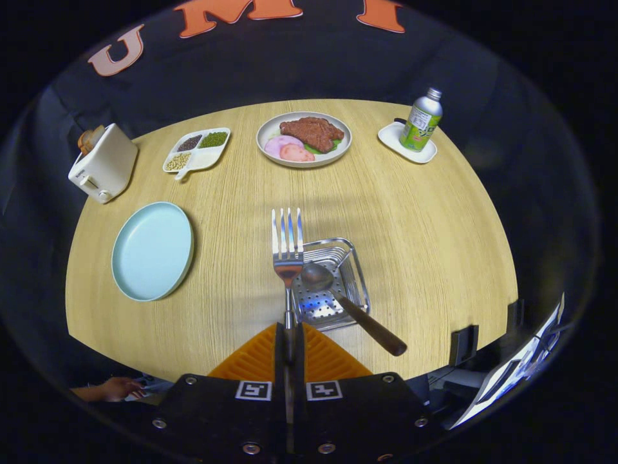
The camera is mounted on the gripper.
What distance separates the green bottle near (421,120) from the camera? -> 13.1 inches.
What distance separates the light blue plate near (153,250) from the camera? -> 12.6 inches.
What distance separates point (378,367) from the camera? -> 9.6 inches.
What distance separates point (280,202) from the camera? -> 14.3 inches.
What distance separates point (454,263) from the camera? -> 12.4 inches.
What distance separates point (346,156) from the camera? -> 16.3 inches.
From where this photo was taken, how far away is point (463,231)? -> 13.5 inches.
